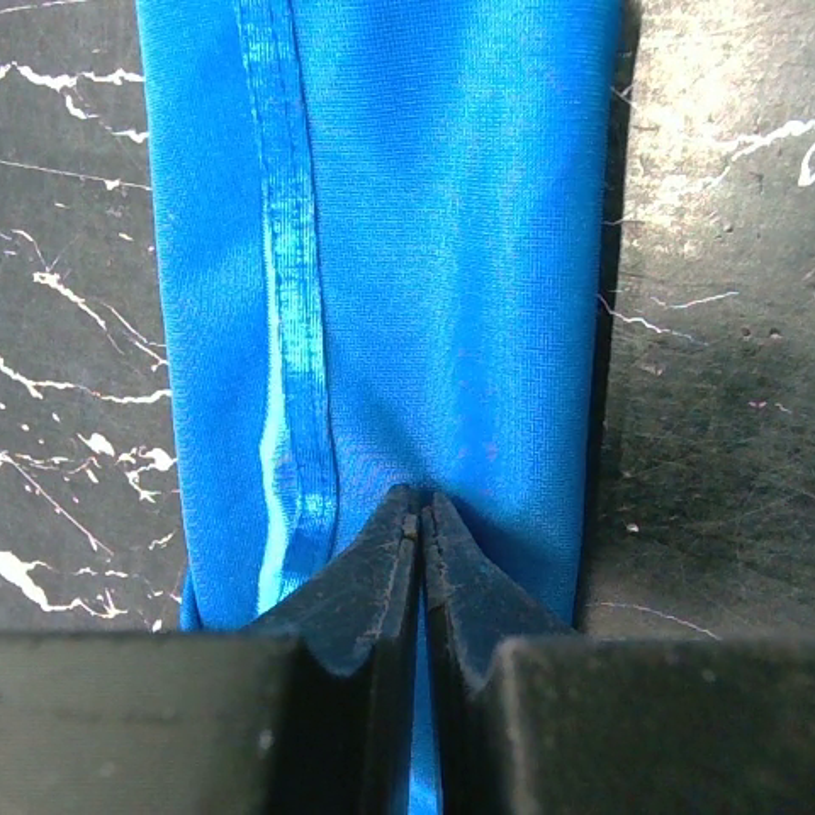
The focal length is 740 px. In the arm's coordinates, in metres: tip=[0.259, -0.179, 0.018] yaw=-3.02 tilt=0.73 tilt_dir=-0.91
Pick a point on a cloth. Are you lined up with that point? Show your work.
Cloth: at (377, 128)
Going straight down, the gripper lands at: (435, 489)
Error right in the image ≈ -0.006 m
Error up in the image ≈ 0.071 m
Image right, in the arm's axes = (cos(yaw), sin(yaw)) = (cos(-3.02), sin(-3.02)) = (-0.993, -0.121)
Image up, in the arm's axes = (-sin(yaw), cos(yaw)) = (0.121, -0.993)
Move = error right · image right + error up · image up = -0.006 · (-0.993, -0.121) + 0.071 · (0.121, -0.993) = (0.015, -0.070) m
Goal = tip + move = (0.259, -0.179) + (0.015, -0.070) = (0.274, -0.249) m
Length of the move = √(0.015² + (-0.070)²) = 0.072 m
Lined up (within 0.02 m)? 0.072 ≥ 0.02, so no
